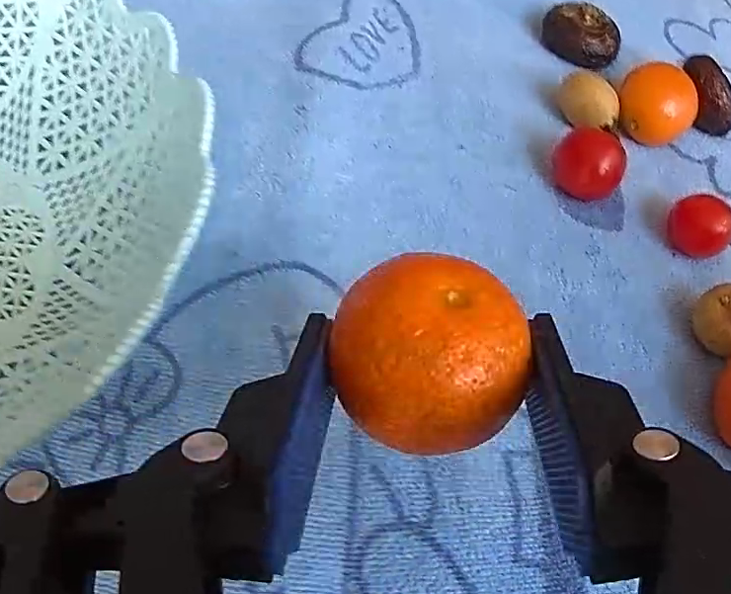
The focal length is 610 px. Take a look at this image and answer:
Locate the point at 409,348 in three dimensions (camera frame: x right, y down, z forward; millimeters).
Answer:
(7, 9, 105)

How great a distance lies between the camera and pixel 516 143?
242 mm

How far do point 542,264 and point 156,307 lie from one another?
0.438 ft

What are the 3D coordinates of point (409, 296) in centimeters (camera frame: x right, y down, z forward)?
(0.8, 0.0, 11.0)

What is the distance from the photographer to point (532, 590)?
14.6 centimetres

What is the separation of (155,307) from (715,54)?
1.090ft

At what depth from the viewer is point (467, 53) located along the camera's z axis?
0.888 ft

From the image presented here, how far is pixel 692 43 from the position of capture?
0.30 meters

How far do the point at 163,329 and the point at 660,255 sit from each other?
0.594ft

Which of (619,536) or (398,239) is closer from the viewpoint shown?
(619,536)

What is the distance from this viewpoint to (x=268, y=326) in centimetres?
18.4

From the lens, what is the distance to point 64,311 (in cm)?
17.6

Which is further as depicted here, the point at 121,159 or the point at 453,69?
the point at 453,69

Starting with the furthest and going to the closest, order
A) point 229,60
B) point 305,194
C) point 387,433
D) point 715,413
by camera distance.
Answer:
point 229,60
point 305,194
point 715,413
point 387,433

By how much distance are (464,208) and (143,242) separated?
11.5cm

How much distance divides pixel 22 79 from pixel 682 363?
0.887ft

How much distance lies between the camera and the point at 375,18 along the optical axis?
0.28m

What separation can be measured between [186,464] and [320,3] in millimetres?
258

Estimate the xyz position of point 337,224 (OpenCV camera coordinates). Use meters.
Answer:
(-0.010, -0.025, 0.209)

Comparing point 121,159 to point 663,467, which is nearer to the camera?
point 663,467

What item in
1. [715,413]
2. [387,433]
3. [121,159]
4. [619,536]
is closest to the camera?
[619,536]

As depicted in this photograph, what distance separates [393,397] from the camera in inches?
4.16

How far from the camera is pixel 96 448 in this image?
15.5cm
